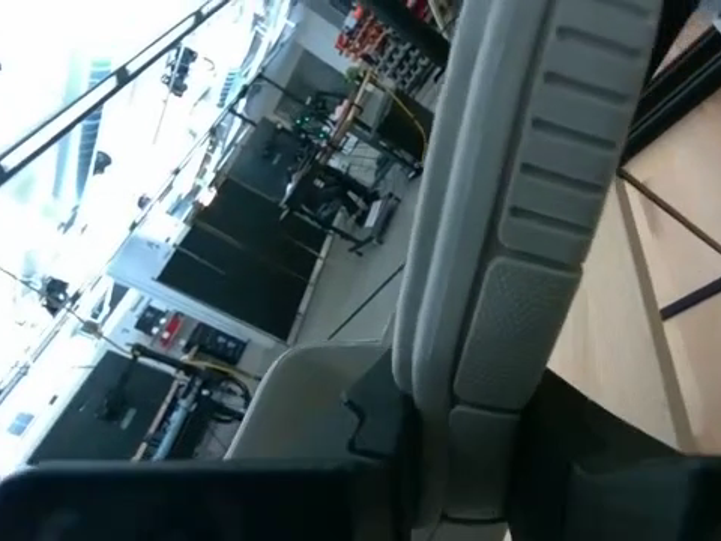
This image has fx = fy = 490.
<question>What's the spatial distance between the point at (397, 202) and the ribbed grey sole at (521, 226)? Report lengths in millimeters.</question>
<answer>I get 4598 mm.</answer>
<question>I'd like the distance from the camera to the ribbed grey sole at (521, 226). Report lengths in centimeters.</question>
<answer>6.4 cm.</answer>
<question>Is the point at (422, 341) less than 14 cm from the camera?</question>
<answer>Yes</answer>
